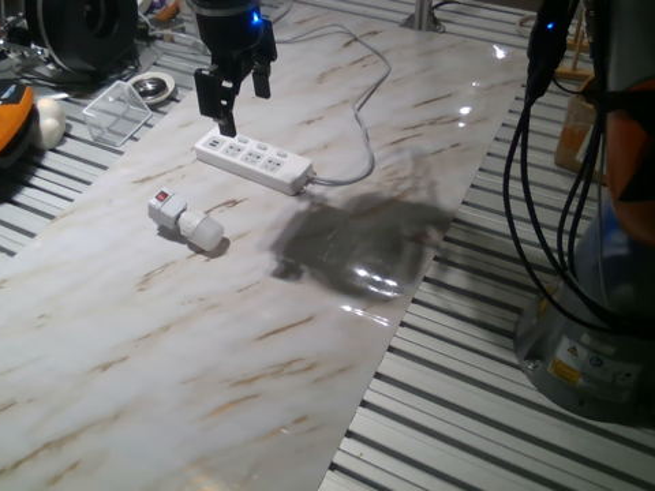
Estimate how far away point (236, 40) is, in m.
0.722
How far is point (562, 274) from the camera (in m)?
0.718
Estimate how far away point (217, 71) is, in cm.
74.4
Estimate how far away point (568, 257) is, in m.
0.714
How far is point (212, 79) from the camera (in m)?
0.726
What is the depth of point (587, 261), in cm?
69.0
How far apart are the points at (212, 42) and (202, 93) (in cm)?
5.9
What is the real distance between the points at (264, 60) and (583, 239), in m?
0.447
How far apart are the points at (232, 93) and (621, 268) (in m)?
0.487
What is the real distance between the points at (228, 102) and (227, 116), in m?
0.022
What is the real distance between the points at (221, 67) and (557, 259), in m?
0.457
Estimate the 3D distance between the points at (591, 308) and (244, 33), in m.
0.496
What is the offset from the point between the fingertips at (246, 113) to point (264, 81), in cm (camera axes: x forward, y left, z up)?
0.3, -2.4, 4.5
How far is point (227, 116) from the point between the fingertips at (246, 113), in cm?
5.9
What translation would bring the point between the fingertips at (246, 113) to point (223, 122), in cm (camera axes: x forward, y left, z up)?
-5.4, 2.2, -2.2
